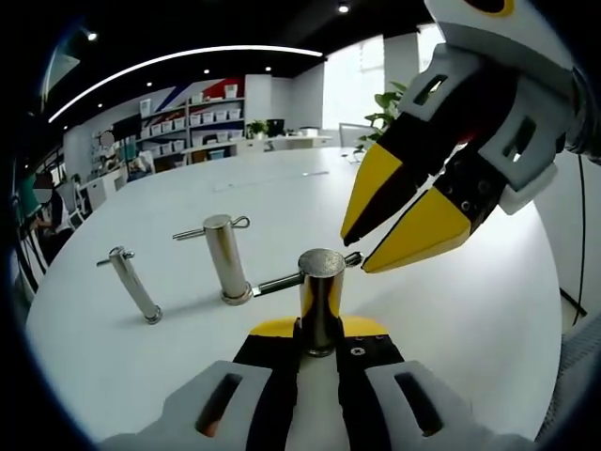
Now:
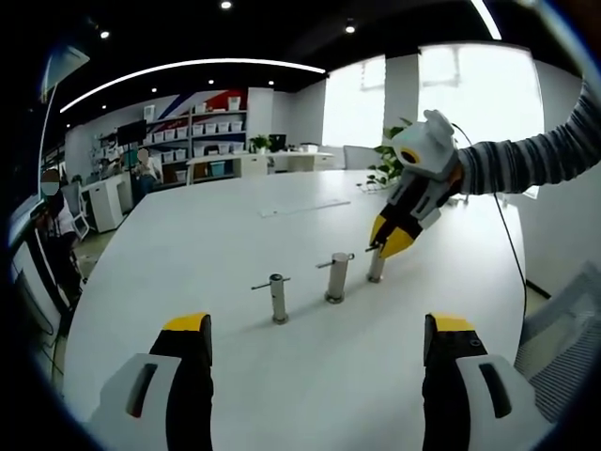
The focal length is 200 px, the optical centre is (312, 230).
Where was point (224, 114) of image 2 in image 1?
[222, 102]
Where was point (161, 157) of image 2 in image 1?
[159, 149]
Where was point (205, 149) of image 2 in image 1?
[203, 139]
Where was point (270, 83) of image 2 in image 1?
[268, 69]
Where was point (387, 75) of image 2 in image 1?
[386, 55]
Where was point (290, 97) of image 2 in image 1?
[288, 82]
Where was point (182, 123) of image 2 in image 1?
[179, 114]
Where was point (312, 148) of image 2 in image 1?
[311, 132]
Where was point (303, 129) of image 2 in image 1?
[303, 113]
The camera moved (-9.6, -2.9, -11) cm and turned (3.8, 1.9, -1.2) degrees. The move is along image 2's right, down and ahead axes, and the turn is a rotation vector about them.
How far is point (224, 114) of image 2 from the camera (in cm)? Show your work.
Match in image 1: (222, 102)
Lens distortion: too large to triangulate
Depth ≈ 409.7 cm
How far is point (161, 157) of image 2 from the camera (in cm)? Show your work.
Match in image 1: (159, 149)
Lens distortion: too large to triangulate
Depth ≈ 363.2 cm
